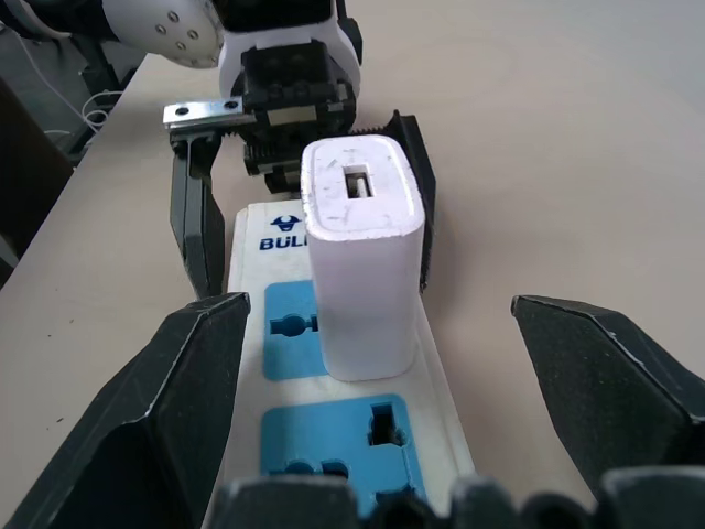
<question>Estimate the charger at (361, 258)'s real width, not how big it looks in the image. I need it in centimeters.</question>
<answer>2.3 centimeters.</answer>
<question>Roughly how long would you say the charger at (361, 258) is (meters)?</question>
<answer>0.063 meters.</answer>
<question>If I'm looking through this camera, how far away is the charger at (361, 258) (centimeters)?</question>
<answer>9.0 centimeters.</answer>
